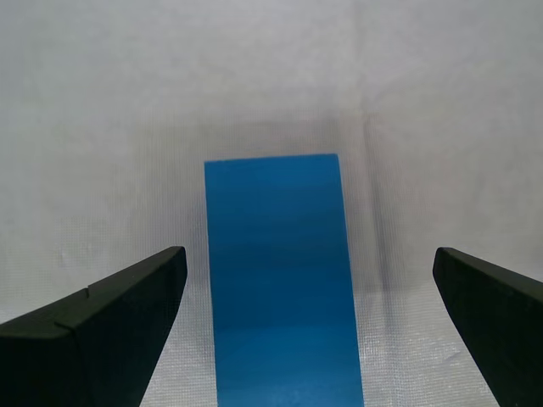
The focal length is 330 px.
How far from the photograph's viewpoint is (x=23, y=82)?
134mm

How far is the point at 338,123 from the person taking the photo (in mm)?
136

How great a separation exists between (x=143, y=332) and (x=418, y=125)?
12.5cm

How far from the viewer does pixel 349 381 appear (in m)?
0.09

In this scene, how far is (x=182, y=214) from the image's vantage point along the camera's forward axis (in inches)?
5.07

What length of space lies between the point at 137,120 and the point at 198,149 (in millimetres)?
27

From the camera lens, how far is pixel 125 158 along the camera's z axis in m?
0.13

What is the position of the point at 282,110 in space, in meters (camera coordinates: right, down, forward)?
(0.002, -0.039, 0.136)

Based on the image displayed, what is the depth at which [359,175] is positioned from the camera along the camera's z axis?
134 millimetres

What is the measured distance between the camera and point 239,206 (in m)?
0.10

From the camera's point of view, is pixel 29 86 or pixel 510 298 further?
pixel 29 86

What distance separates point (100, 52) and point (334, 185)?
0.374ft

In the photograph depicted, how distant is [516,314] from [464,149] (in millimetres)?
84

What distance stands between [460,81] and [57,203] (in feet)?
0.56

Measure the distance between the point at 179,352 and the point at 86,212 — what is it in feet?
0.21

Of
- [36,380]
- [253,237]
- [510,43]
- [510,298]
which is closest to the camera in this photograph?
[36,380]

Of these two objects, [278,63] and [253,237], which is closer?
[253,237]

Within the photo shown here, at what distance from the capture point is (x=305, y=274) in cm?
9.5

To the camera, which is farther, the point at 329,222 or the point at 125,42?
the point at 125,42

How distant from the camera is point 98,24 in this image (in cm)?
13.9

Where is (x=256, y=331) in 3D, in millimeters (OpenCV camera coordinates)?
(-6, 35, 93)

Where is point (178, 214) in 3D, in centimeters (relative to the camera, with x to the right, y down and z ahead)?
(-3.8, 0.3, 12.9)

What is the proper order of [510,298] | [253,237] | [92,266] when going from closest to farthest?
[510,298] < [253,237] < [92,266]
